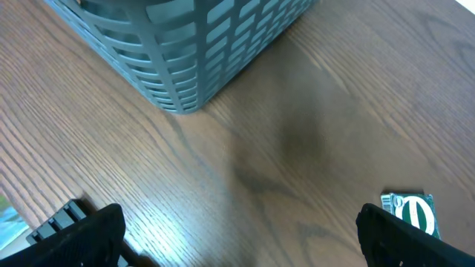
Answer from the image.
jaw tips to the basket at pixel (x=192, y=51) forward along the approach axis	114 mm
wrist-cam end effector alignment to the basket at pixel (x=192, y=51)	34 mm left, then 49 mm up
